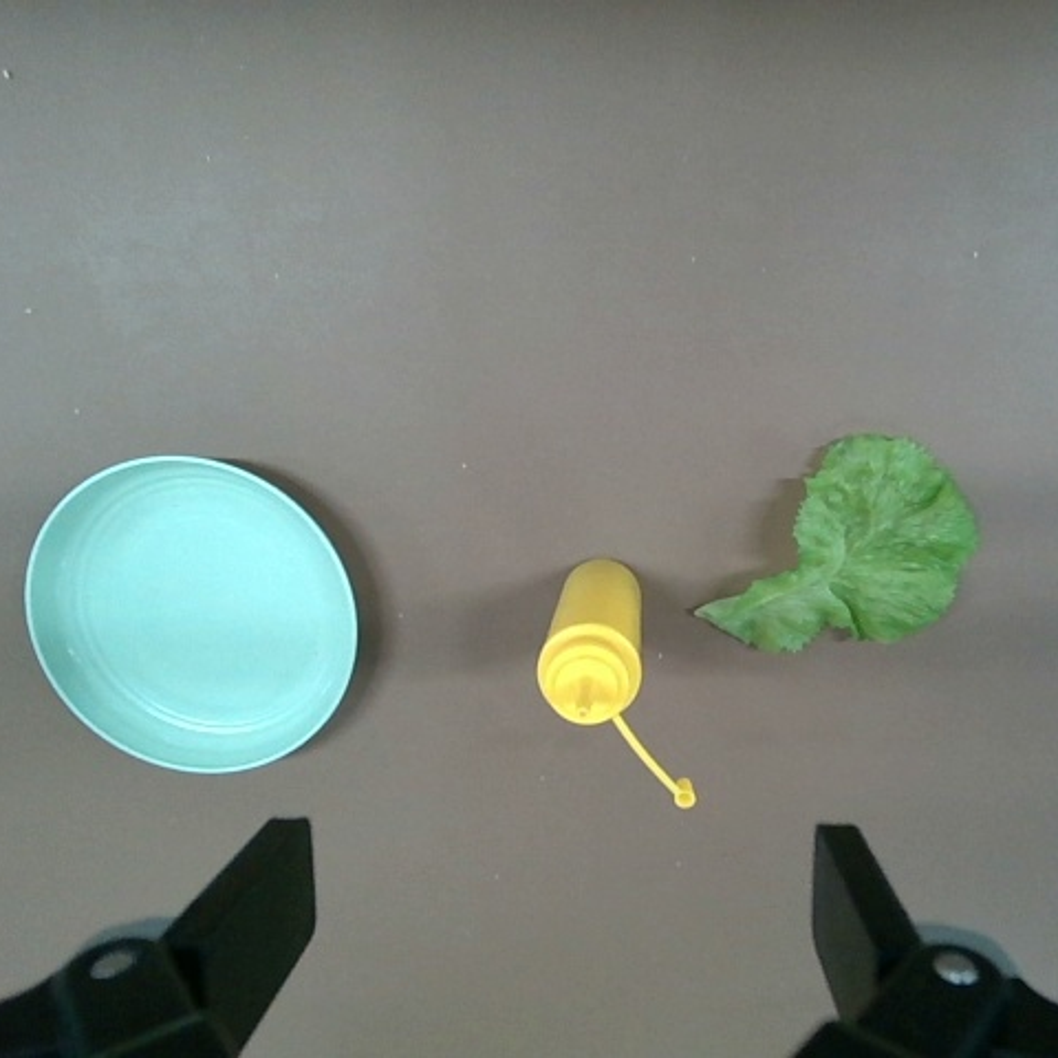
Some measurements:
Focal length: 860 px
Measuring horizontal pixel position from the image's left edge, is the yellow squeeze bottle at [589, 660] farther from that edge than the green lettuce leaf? no
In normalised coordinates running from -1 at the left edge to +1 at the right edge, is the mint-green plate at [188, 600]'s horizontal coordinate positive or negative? negative
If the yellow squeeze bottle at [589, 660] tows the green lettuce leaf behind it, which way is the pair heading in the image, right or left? left
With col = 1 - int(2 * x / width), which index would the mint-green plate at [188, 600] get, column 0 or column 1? column 1
